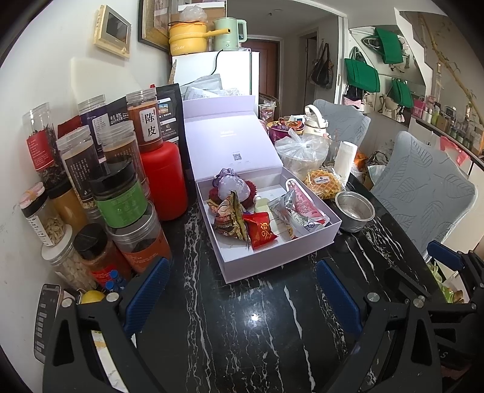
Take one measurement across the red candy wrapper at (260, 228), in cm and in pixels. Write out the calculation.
Actual span ≈ 4.0 cm
Edge pixels: (248, 232), (270, 225)
Apparent span = sqrt((270 - 248)^2 + (232 - 225)^2) = 23 px
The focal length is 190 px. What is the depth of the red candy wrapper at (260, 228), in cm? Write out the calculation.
Distance from the camera = focal length * actual span / apparent span = 190 * 4.0 / 23 = 33.0 cm
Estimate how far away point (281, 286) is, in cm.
27.0
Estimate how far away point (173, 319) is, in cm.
22.2
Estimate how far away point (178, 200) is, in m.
0.372
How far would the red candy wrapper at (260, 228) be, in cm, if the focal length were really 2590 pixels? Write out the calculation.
Distance from the camera = focal length * actual span / apparent span = 2590 * 4.0 / 23 = 450.4 cm
